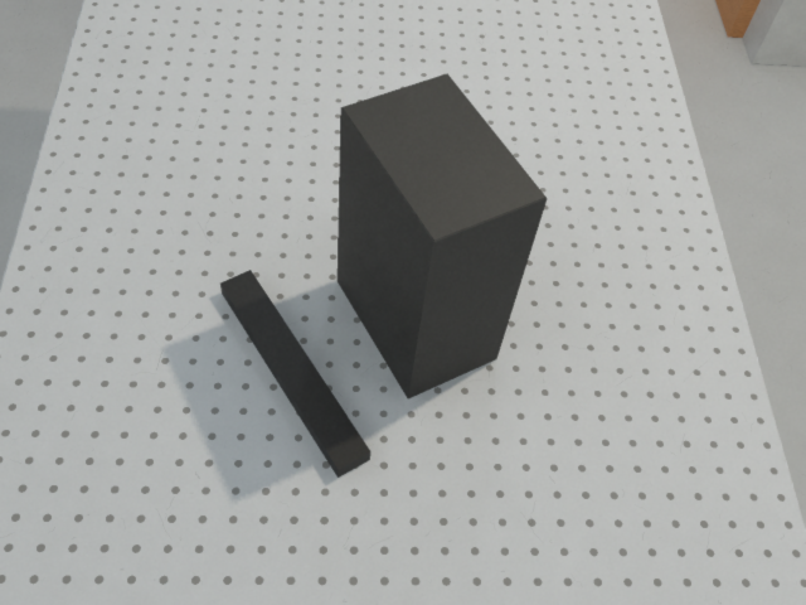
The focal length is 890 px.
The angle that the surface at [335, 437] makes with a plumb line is 90 degrees.
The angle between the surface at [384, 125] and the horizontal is 0 degrees.
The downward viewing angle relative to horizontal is 55 degrees.
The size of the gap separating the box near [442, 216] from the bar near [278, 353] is 43 mm.
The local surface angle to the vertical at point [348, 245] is 0 degrees.
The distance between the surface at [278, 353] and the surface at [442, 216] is 179 mm.
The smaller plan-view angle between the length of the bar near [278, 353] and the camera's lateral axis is 57 degrees.
